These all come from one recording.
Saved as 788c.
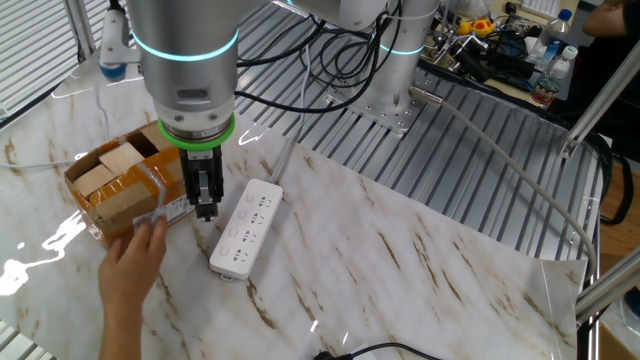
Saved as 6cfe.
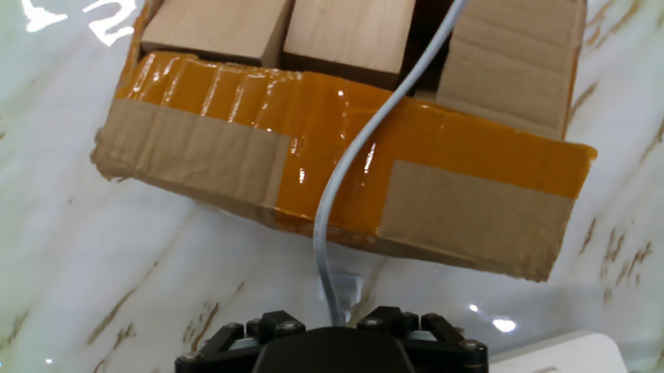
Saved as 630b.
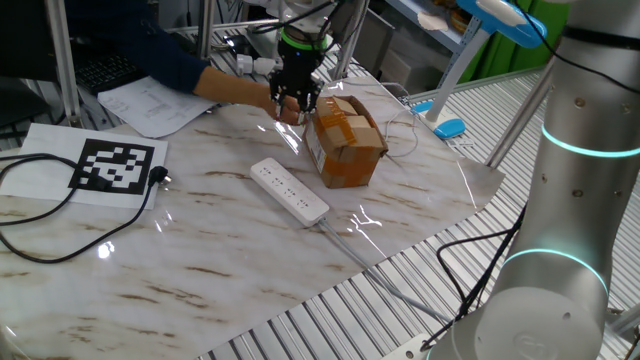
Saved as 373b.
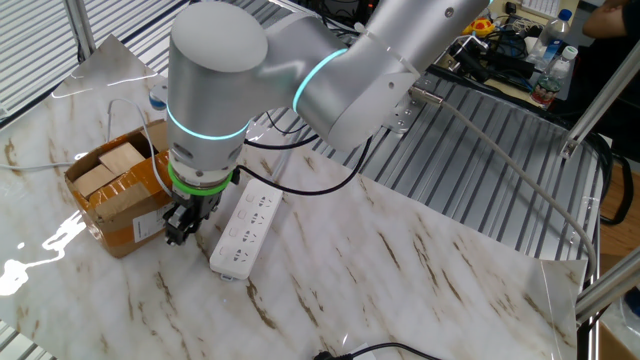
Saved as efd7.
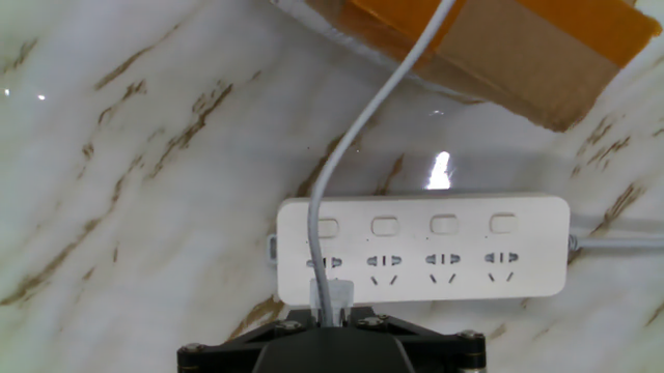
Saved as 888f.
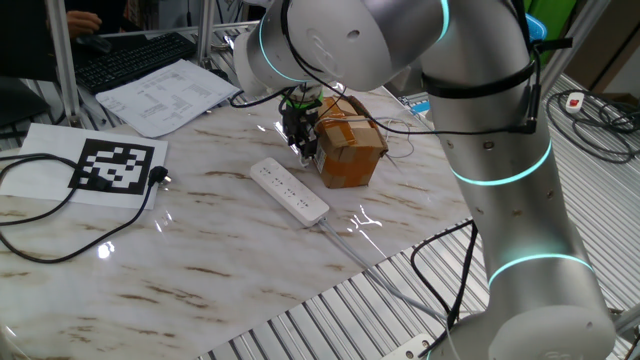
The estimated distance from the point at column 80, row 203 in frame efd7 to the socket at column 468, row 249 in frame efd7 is 0.282 m.
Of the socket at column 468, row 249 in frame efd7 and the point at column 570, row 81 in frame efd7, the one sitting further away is the socket at column 468, row 249 in frame efd7.
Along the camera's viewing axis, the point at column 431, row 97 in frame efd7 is 0.352 m out.
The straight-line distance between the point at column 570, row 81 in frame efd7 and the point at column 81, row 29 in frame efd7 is 0.309 m.
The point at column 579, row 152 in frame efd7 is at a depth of 0.368 m.
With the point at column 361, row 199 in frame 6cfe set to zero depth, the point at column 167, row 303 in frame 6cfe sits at 0.132 m.
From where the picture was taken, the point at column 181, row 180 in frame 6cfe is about 0.203 m away.
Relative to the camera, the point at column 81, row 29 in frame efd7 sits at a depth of 0.325 m.
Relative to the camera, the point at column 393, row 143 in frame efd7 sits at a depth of 0.354 m.
